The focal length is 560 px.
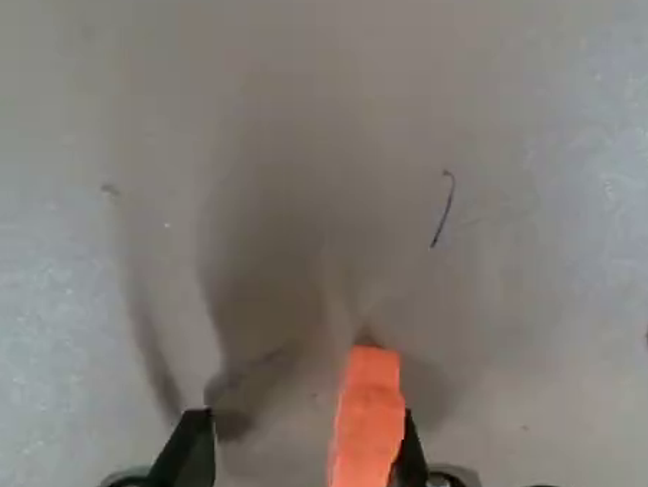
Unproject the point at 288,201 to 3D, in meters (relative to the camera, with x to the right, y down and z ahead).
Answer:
(-0.009, -0.011, 0.143)

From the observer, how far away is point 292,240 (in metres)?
0.146

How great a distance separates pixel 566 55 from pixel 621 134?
25 millimetres

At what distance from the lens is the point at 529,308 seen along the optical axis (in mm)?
152

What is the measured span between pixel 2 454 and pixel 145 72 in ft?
0.397

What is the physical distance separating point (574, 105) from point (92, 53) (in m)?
0.117

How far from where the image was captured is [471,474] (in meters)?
0.169

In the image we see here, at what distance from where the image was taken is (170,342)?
0.508 ft

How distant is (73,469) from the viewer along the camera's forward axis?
16.8 centimetres

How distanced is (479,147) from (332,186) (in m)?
0.038

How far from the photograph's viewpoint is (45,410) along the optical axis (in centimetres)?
16.2

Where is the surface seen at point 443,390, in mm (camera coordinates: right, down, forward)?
(34, 42, 160)

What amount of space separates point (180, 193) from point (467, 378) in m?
0.095

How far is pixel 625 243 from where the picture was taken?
147 millimetres

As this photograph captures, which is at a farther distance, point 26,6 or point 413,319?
point 413,319

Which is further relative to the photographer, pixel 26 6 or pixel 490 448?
pixel 490 448

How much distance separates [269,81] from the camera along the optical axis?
5.25 inches

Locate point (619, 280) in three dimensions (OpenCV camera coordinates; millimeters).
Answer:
(81, 10, 150)

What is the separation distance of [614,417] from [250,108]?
137mm

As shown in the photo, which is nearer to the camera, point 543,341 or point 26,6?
point 26,6

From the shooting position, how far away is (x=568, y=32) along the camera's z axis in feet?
0.427
